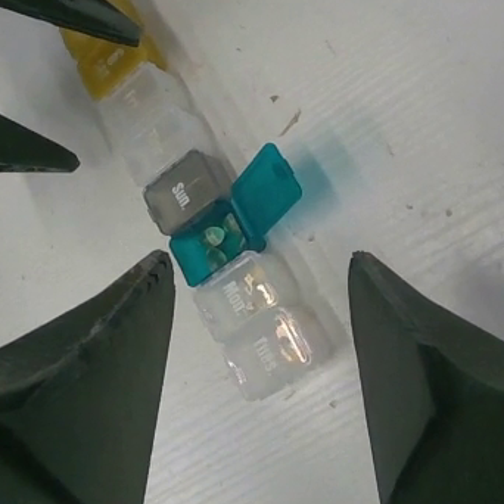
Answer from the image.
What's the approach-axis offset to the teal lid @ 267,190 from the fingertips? Projected onto the approach axis, the distance from the fingertips to the teal lid @ 267,190 comes to 7.6 cm.
